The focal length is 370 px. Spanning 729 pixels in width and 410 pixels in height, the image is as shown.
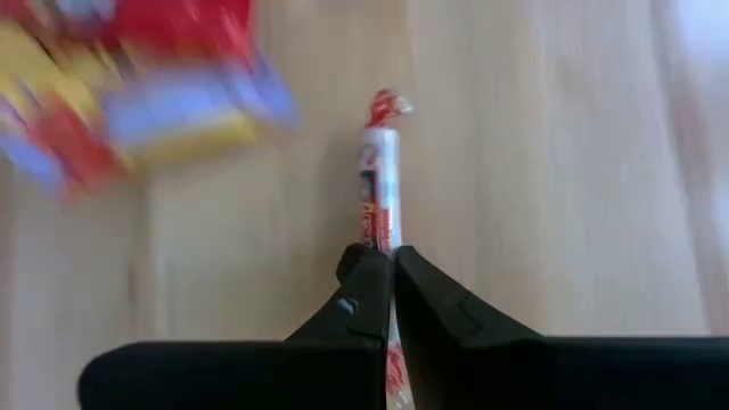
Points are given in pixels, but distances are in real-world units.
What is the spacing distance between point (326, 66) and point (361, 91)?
0.049 ft

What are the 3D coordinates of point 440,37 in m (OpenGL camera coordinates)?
(0.027, 0.057, -0.128)

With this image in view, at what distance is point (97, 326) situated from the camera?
11.5 centimetres

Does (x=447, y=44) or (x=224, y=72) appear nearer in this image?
(x=224, y=72)

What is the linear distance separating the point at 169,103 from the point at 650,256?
155 mm

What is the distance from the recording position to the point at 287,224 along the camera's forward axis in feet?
0.393

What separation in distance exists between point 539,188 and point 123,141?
125 millimetres

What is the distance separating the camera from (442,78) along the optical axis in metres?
0.126

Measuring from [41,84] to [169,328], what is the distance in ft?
0.250

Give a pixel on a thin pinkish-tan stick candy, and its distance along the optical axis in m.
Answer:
[382, 171], 0.107 m

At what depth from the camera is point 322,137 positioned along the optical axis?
123 millimetres

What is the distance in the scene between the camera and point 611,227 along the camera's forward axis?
0.399ft

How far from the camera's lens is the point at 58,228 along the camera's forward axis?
0.388 ft

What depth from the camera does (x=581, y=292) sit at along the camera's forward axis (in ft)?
0.391

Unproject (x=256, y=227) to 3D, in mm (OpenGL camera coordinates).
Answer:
(-34, -8, -119)

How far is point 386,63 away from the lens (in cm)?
12.6

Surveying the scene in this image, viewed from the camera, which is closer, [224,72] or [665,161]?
[224,72]
